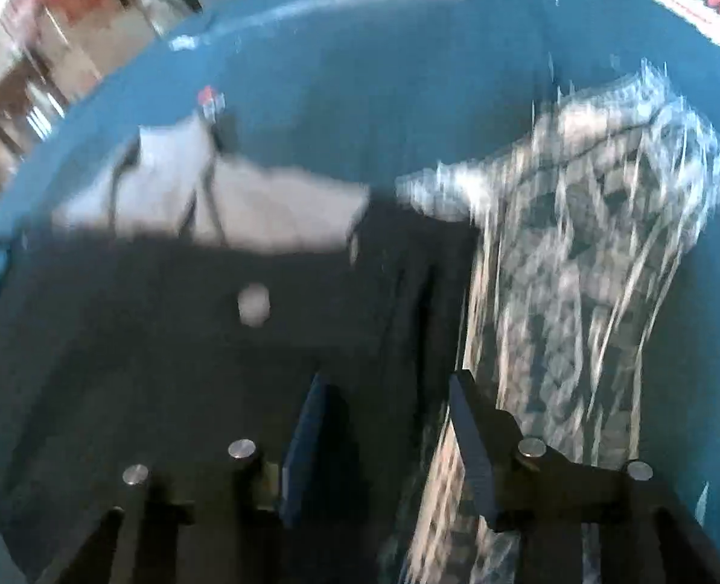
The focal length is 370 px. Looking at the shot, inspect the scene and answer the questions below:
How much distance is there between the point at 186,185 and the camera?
0.249m

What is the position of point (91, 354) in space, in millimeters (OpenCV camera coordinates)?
(-174, 40, 193)

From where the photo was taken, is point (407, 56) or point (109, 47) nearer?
point (407, 56)

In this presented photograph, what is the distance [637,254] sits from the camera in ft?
0.370

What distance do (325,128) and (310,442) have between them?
21.2 centimetres

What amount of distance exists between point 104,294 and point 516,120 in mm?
286

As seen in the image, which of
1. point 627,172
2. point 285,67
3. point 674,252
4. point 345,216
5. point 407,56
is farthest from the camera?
point 285,67

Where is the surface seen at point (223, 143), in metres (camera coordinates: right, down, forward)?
(-0.112, -0.118, 0.269)

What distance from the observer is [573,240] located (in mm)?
129

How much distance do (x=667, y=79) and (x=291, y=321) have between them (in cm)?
27.7

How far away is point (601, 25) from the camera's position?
20.9 cm

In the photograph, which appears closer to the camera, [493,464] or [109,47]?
[493,464]

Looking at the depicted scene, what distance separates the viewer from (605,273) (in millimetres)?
117

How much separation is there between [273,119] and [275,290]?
0.169 metres

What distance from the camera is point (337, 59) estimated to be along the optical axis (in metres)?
0.305

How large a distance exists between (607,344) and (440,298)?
6.7 cm

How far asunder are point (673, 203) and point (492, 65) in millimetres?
168

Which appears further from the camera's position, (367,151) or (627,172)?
(367,151)

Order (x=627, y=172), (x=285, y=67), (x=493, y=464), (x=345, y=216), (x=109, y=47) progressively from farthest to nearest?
(x=109, y=47) > (x=285, y=67) > (x=345, y=216) > (x=627, y=172) > (x=493, y=464)

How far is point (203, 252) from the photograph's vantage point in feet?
0.684

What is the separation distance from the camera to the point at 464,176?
0.173 meters

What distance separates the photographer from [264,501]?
2.57 inches

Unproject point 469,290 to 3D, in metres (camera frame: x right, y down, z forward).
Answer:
(0.043, -0.001, 0.141)
